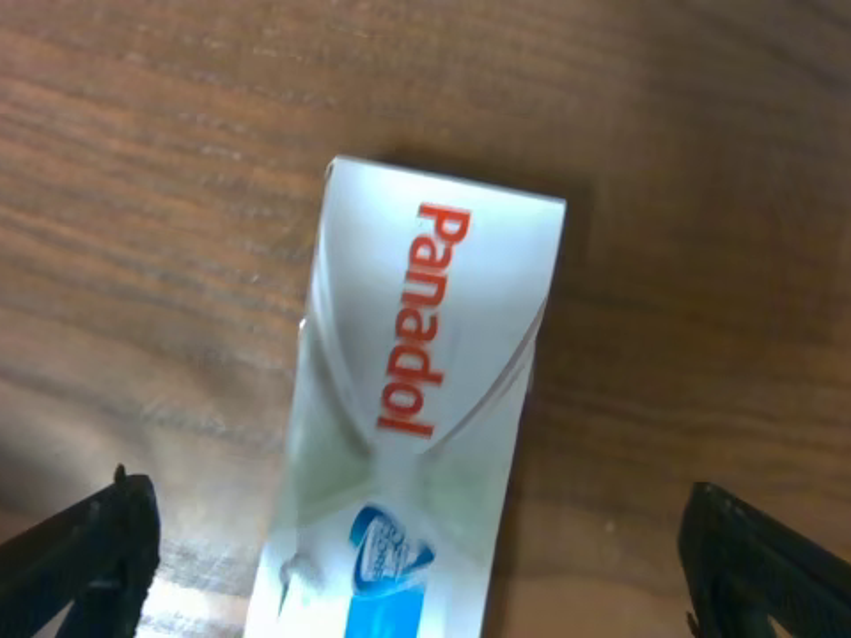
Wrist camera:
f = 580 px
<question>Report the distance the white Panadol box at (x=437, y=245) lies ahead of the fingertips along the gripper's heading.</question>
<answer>4.1 centimetres</answer>
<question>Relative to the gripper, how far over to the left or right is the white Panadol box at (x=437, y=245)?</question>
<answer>right by 0.4 centimetres</answer>
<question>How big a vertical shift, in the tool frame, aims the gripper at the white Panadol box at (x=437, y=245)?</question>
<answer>up by 3.6 centimetres</answer>
